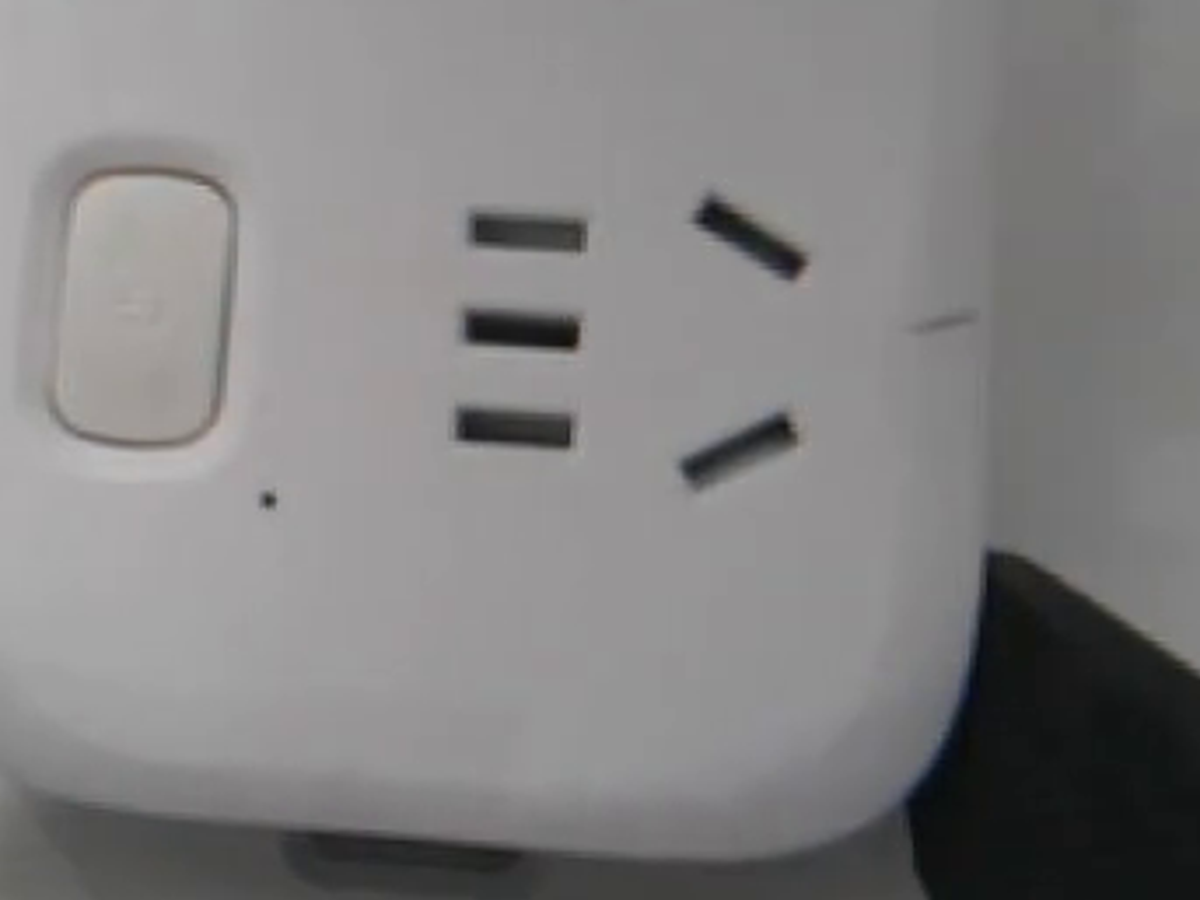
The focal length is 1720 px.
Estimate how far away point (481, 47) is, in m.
0.113
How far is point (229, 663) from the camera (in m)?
0.109
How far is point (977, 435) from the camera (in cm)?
11.0
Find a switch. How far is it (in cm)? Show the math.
Position in the image: (152, 232)
Edge pixels: (131, 441), (155, 172)
Size in the image = sqrt((155 - 131)^2 + (441 - 172)^2) = 270 px
Actual size ≈ 1.8 cm
Depth = focal length * actual size / size in the image = 1720 * 1.8 / 270 = 11.5 cm
